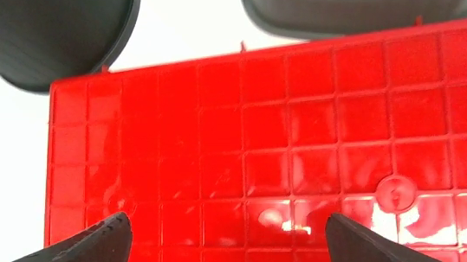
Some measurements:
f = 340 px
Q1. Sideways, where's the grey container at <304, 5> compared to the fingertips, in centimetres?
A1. Right by 6.7 cm

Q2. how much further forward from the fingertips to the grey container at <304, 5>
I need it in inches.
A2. 9.3 in

